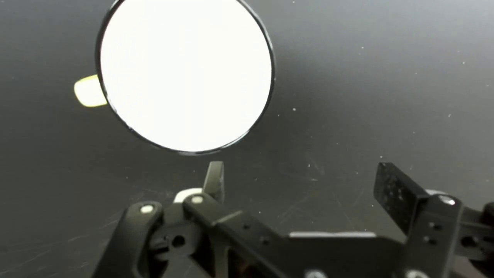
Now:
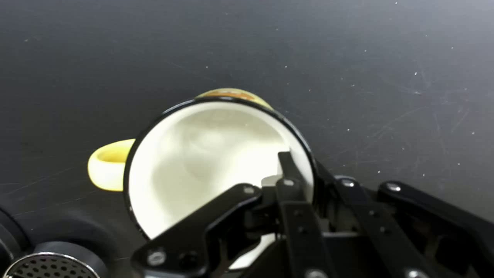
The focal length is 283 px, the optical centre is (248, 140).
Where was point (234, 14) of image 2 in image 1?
hidden
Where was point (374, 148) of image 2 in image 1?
[286, 224]
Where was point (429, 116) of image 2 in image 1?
[329, 196]
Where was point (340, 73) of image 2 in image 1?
[243, 171]
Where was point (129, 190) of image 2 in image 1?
out of view
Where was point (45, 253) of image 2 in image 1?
out of view
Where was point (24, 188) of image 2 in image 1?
out of view
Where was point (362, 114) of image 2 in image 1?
[270, 199]
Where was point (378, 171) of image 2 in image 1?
hidden
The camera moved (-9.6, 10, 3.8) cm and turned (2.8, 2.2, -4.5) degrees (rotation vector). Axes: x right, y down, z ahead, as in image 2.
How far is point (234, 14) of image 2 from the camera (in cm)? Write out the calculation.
Match in image 1: hidden, so can't triangulate
Depth ~ 22.0 cm
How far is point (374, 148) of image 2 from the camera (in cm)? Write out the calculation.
Match in image 1: (286, 224)
Lens distortion: small
Corrected for the turn = (286, 224) rotated by (-2.8, -2.2, 4.5) degrees = (268, 241)
Parallax in x = 268 - 374 = -106 px
Pixels from centre = 268 - 248 = 20 px
Depth = (focal length * move right - pixels from centre * move ahead) / parallax = (283 * (-9.6) - 20 * 3.8) / (-106) = (-2716.8 - 76) / (-106) = -2792.8 / (-106) = 26.3 cm
